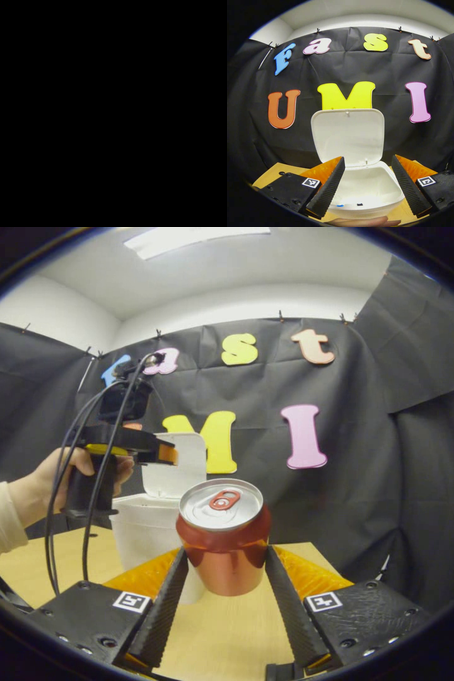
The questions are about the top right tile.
farther item, the point at x=290, y=148 vs the point at x=309, y=173 - The point at x=290, y=148
farther item, the point at x=294, y=62 vs the point at x=421, y=118 - The point at x=294, y=62
farther item, the point at x=377, y=106 vs the point at x=339, y=130 - The point at x=377, y=106
viewer distance to the point at x=309, y=134 - 23.4 inches
est. distance the point at x=421, y=118 to the point at x=290, y=148 - 34.4 inches
Euclidean the point at x=339, y=130–the point at x=377, y=106 - 16.1 inches
